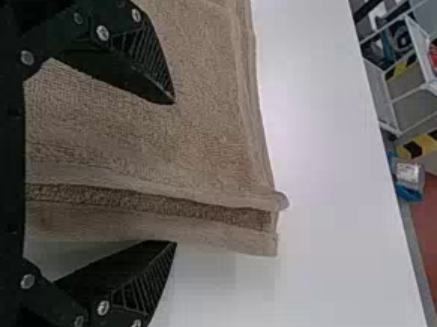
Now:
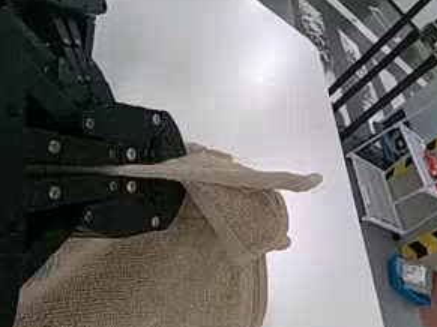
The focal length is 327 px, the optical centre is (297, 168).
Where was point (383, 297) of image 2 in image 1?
hidden
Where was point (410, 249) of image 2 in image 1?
[405, 150]
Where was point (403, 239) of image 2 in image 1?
[399, 139]
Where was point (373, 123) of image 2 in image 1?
[374, 19]
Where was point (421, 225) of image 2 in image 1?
[418, 126]
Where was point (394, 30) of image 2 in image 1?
out of view
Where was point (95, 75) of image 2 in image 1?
out of view
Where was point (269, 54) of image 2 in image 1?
out of view
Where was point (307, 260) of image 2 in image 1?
[311, 97]
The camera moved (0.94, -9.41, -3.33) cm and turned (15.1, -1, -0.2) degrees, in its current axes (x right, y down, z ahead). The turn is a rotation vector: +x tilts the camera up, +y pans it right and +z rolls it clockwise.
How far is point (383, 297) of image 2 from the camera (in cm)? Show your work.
Match in image 1: hidden, so can't triangulate
Estimated depth ≈ 184.4 cm
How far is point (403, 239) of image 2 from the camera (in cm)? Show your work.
Match in image 1: (399, 139)
Lens distortion: small
Without the rotation = (399, 139) rotated by (-15.1, 1, 0.2) degrees = (407, 226)
Parallax in y = 226 - 239 = -13 px
Pixels from centre = 226 - 168 = 58 px
Depth = (focal length × move down - pixels from centre × move ahead) / parallax = (327 × (-9.41) - 58 × (-3.33)) / (-13) = (-3077.07 - (-193.14)) / (-13) = -2883.93 / (-13) = 221.8 cm
